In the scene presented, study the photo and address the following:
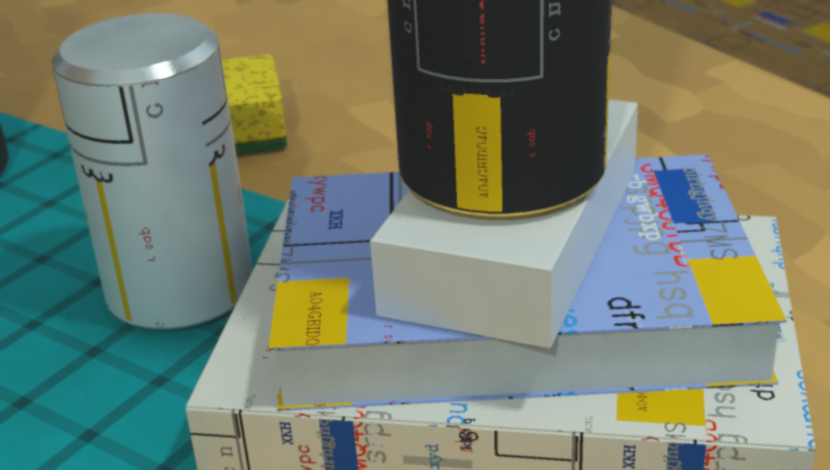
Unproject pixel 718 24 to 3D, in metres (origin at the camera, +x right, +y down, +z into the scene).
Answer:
(0.744, -0.514, 2.965)

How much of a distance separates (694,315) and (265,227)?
24.8 centimetres

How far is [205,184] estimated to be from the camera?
1.607 feet

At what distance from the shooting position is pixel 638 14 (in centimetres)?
305.1

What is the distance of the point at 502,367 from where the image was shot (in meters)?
0.416

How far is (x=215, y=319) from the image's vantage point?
0.525 meters

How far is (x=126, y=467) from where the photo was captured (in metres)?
0.449

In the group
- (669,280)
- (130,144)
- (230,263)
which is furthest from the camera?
(230,263)

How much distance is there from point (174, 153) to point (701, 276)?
206mm

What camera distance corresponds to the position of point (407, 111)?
15.85 inches

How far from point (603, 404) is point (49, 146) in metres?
0.391

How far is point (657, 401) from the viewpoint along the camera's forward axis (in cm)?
41.6

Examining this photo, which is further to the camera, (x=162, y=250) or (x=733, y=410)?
(x=162, y=250)

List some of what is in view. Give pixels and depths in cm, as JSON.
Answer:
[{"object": "can", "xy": [156, 167], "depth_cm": 47.5}]

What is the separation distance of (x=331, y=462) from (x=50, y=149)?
327 mm

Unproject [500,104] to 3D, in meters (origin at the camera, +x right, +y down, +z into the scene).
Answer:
(0.027, -0.041, 0.381)

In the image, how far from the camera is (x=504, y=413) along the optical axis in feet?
1.362

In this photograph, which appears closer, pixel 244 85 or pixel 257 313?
pixel 257 313
